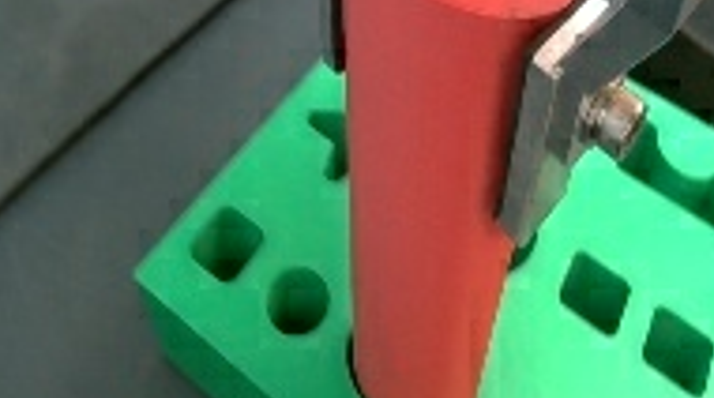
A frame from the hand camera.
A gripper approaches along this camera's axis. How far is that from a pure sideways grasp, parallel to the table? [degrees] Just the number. 48
